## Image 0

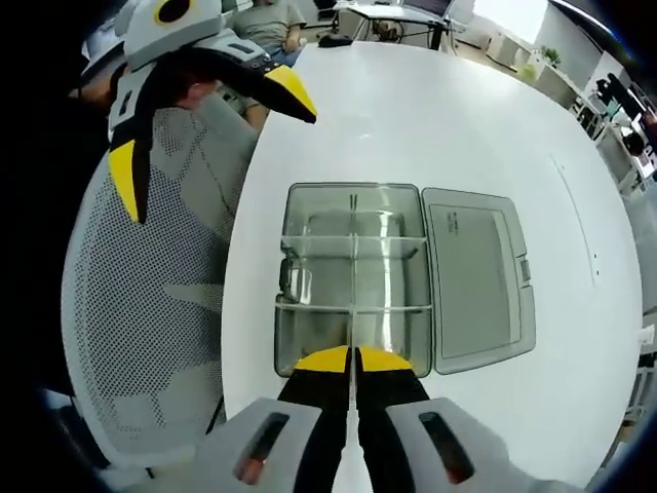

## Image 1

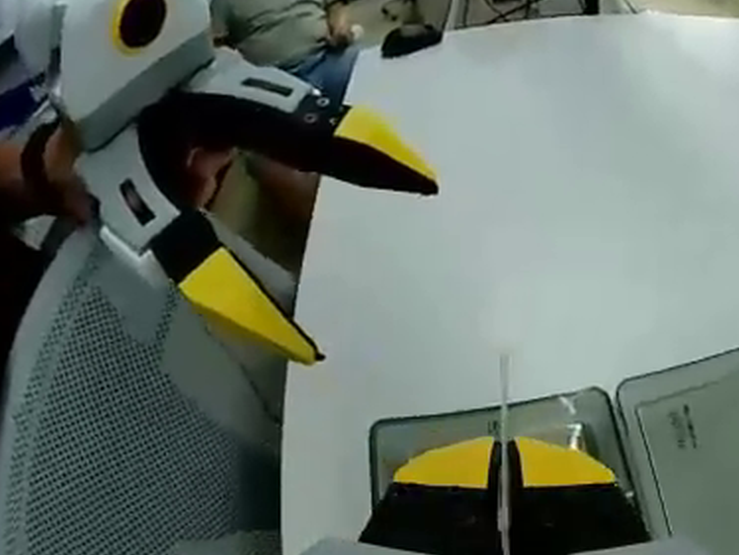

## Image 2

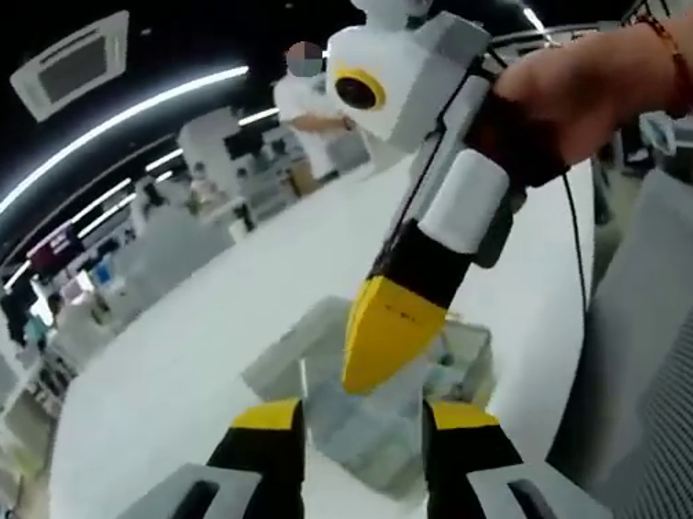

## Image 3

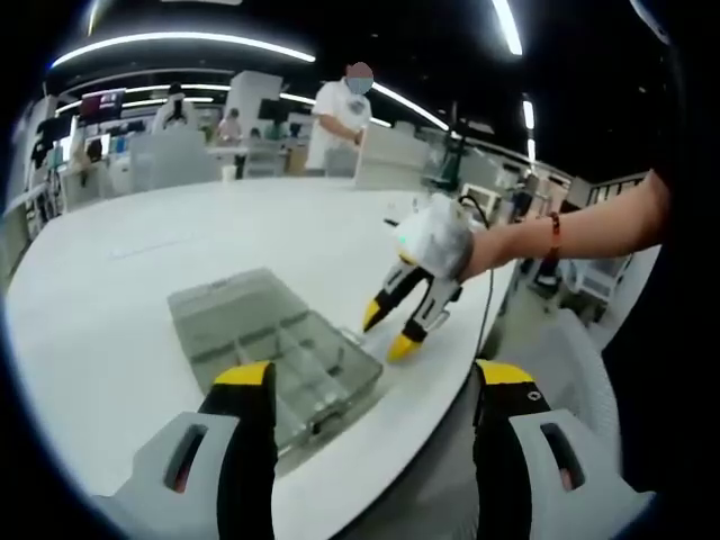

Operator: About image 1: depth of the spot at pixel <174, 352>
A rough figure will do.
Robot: 260 mm, roughly.
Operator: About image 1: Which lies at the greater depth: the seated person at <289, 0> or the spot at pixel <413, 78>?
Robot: It's the seated person at <289, 0>.
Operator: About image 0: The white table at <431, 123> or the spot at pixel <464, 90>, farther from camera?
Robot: The spot at pixel <464, 90> lies farther out.
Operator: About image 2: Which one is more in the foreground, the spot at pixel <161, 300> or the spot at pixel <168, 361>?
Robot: Pretty sure it's the spot at pixel <168, 361>.
